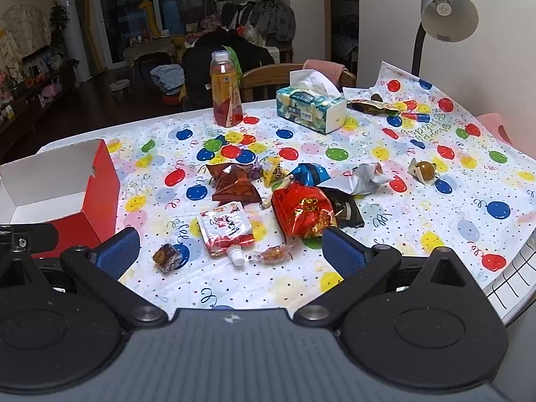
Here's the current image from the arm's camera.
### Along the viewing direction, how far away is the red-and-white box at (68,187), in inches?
20.3 in

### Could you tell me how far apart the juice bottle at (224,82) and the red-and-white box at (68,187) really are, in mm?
414 mm

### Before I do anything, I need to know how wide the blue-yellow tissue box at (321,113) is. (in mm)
84 mm

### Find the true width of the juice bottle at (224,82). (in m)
0.064 m

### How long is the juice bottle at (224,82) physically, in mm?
183 mm

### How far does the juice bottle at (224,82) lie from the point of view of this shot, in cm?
63.6 cm

